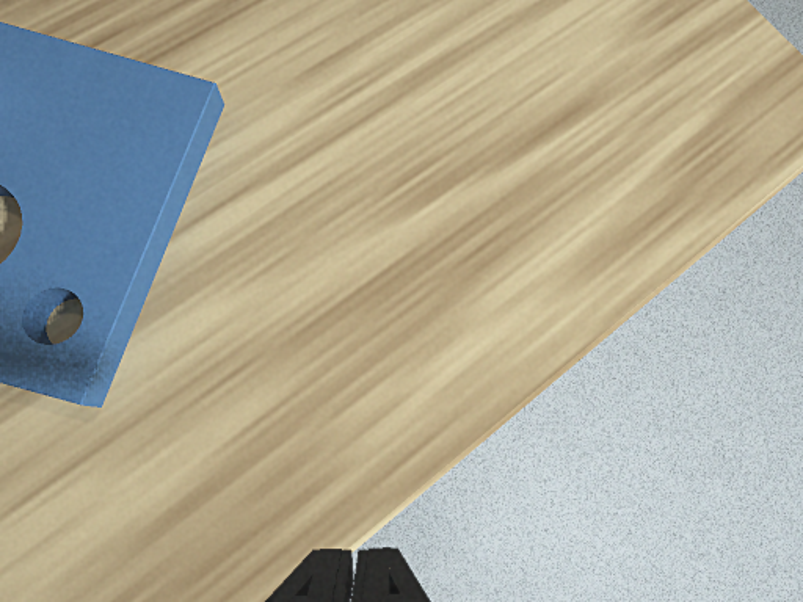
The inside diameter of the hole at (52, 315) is 1.7 centimetres.
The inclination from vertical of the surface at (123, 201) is 90 deg.
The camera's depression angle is 75 deg.
